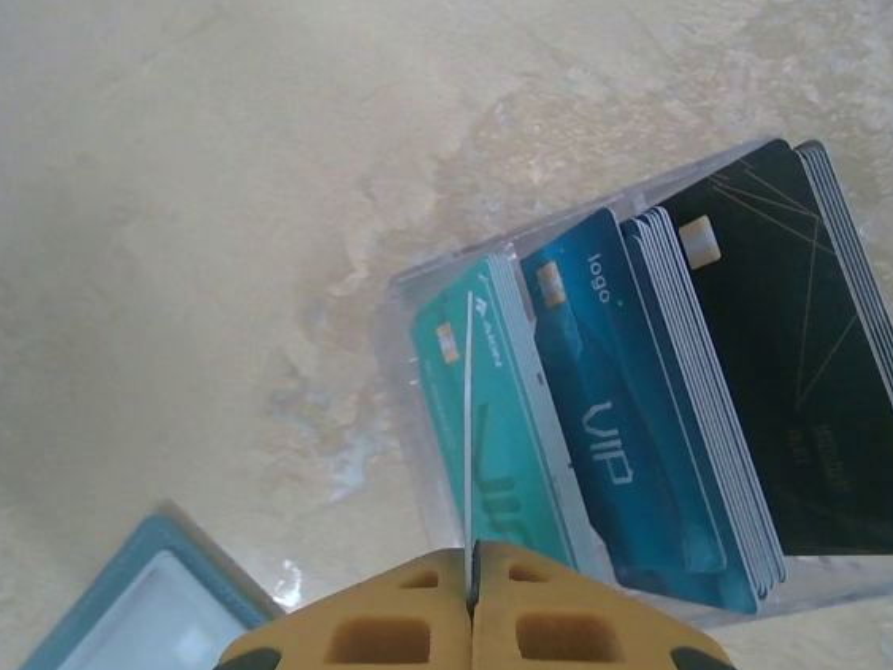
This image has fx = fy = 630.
Question: if the hand moves 5 in straight ahead, does it still fall short of the stacked cards located at (603,404)
Reply YES or NO.
Answer: NO

Question: Are my finger tips less than 5.2 in off from the credit card located at (479,450)? Reply YES or NO.
Answer: YES

Question: Which way is the stacked cards located at (603,404), left or right of the gripper jaws?
Answer: The stacked cards located at (603,404)? right.

